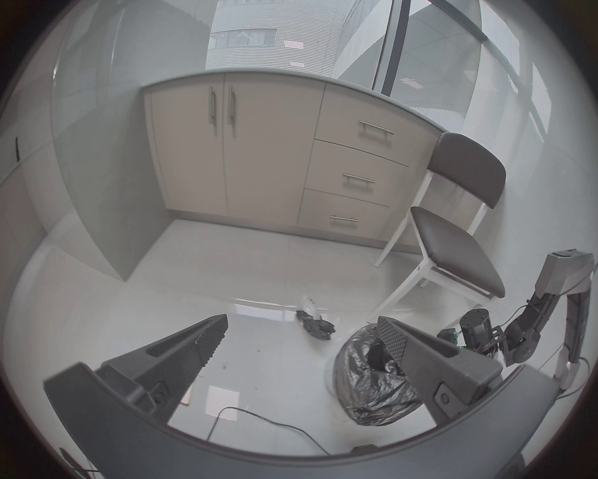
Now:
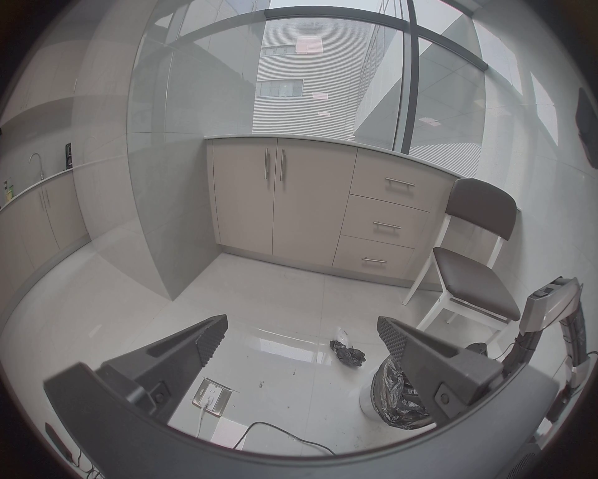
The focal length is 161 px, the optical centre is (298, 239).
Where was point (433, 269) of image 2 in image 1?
[410, 230]
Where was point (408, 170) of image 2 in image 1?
[387, 114]
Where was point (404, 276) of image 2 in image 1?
[376, 236]
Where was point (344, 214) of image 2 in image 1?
[308, 164]
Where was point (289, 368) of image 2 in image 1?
[252, 344]
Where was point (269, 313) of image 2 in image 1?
[227, 283]
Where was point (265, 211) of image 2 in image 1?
[214, 164]
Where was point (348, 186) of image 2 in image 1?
[313, 129]
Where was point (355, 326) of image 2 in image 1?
[324, 291]
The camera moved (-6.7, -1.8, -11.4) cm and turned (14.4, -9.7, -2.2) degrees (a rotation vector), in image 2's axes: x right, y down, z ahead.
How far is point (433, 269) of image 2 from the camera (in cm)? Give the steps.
Match in image 1: (410, 230)
Lens distortion: too large to triangulate
Estimated depth ≈ 83.4 cm
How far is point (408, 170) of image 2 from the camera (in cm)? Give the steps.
Match in image 1: (387, 114)
Lens distortion: too large to triangulate
Estimated depth ≈ 63.1 cm
